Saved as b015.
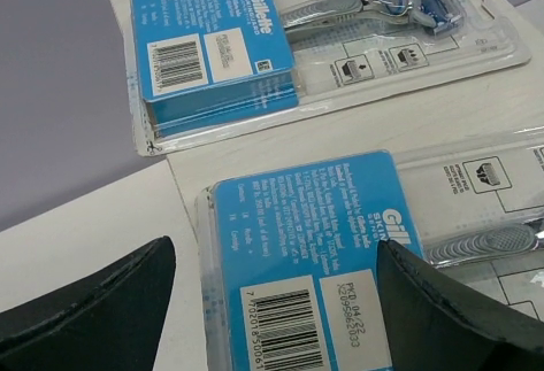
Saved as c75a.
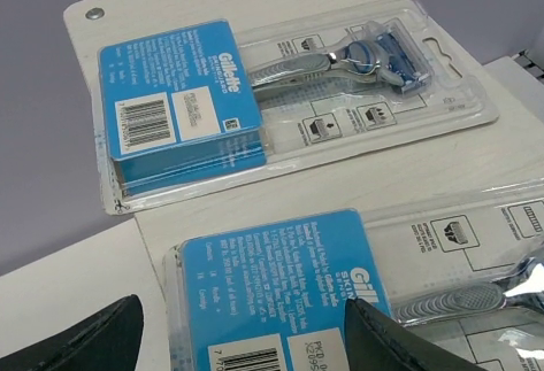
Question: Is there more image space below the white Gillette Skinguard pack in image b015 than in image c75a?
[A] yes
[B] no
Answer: A

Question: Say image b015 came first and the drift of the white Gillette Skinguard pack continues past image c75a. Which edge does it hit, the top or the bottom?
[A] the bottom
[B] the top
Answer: A

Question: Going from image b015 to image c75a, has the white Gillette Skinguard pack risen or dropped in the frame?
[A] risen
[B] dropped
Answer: B

